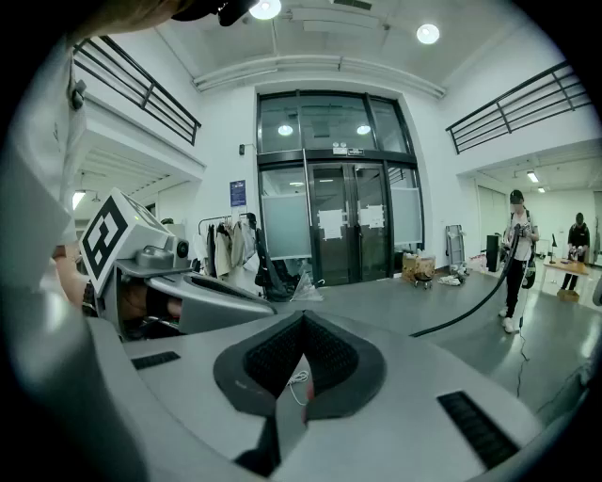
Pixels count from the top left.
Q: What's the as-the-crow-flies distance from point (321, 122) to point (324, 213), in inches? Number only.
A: 82.3
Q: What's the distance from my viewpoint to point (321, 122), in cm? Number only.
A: 262.8
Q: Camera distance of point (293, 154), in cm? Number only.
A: 257.4
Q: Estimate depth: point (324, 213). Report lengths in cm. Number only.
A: 272.7
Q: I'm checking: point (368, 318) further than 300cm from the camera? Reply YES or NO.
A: NO
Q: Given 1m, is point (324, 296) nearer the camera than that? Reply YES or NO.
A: NO
